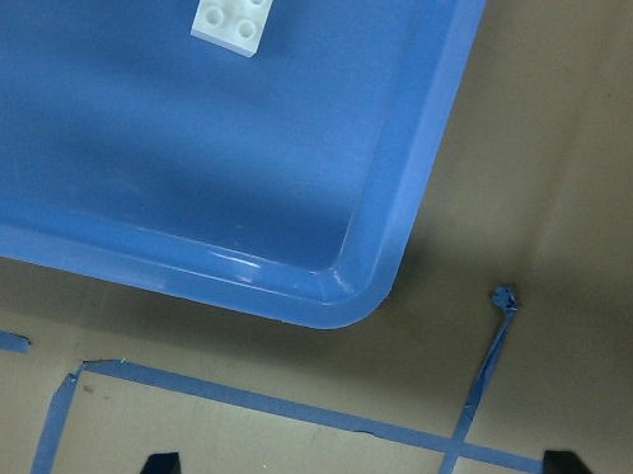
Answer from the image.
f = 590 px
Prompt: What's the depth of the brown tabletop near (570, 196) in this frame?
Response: about 363 millimeters

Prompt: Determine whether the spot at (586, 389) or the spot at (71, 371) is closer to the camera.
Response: the spot at (71, 371)

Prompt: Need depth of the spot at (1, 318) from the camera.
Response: about 298 millimeters

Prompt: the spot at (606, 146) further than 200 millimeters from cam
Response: yes

